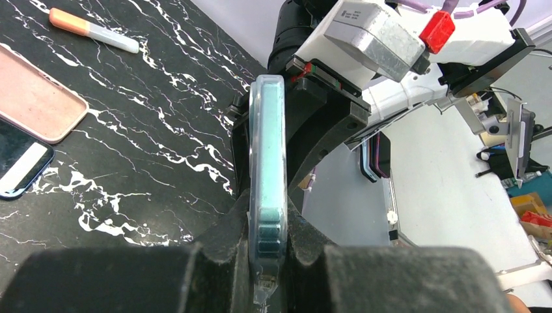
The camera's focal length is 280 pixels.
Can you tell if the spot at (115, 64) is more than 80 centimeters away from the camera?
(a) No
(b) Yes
a
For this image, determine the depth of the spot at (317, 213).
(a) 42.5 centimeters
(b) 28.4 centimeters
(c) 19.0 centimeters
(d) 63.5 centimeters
d
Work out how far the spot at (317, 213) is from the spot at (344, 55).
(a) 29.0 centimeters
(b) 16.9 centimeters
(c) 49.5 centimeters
c
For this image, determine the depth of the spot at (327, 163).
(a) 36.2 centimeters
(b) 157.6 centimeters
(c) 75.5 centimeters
c
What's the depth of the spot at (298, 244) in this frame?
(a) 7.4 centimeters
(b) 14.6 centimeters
a
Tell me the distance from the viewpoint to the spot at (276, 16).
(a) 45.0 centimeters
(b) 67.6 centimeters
b
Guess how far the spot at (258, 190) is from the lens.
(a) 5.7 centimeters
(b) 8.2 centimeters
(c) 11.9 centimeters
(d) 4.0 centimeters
b
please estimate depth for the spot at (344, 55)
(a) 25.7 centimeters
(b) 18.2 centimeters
b
